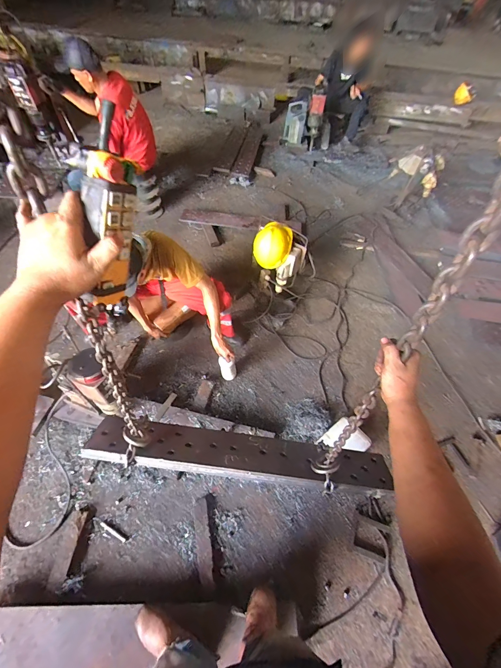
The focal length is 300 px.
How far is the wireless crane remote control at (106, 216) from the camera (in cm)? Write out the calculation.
Edge pixels: (103, 149), (98, 302)
Actual span across the line of sight ≈ 19.0 cm
Span in pixels = √((103 − 98)² + (302 − 149)²) = 153 px
Depth = focal length × actual span / span in pixels = 300 × 19.0 / 153 = 37.3 cm
